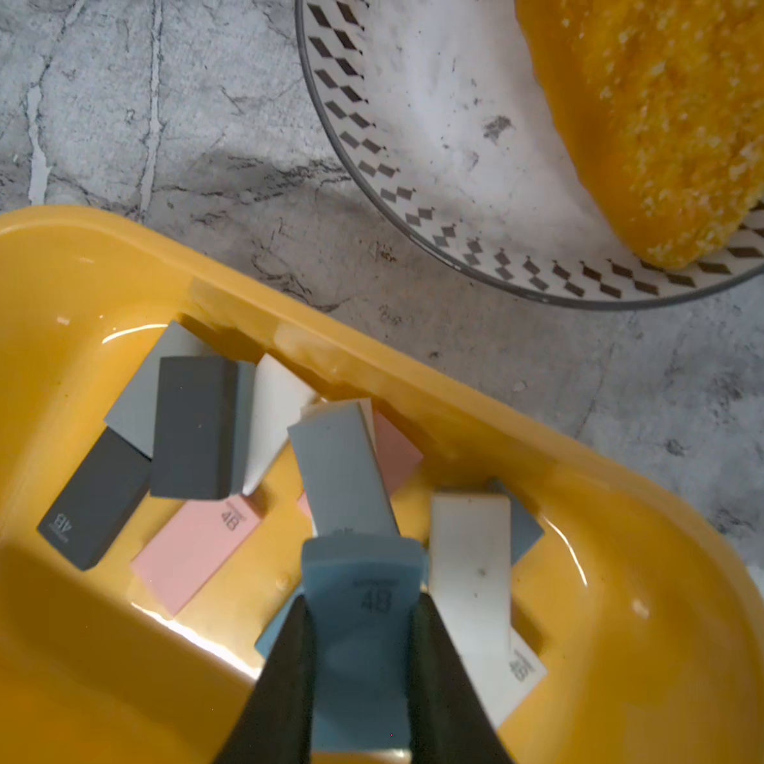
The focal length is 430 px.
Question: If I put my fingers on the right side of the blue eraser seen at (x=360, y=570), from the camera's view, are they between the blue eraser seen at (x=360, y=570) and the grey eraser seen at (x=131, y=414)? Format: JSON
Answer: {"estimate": "no"}

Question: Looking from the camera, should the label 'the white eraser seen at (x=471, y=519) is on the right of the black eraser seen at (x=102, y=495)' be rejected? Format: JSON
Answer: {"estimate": "no"}

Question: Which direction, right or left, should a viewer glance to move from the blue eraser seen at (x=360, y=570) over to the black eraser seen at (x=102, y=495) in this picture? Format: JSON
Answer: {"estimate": "left"}

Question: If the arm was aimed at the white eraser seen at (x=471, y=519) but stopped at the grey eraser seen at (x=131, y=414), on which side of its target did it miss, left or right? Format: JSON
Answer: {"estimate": "left"}

